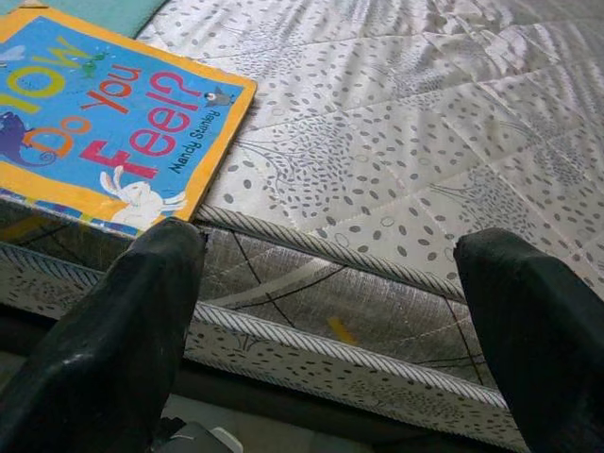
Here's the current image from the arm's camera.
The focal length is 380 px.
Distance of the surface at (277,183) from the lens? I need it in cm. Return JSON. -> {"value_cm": 26.4}
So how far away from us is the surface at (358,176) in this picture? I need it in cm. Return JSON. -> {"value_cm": 28.8}
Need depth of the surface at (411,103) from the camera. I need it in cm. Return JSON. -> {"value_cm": 36.4}
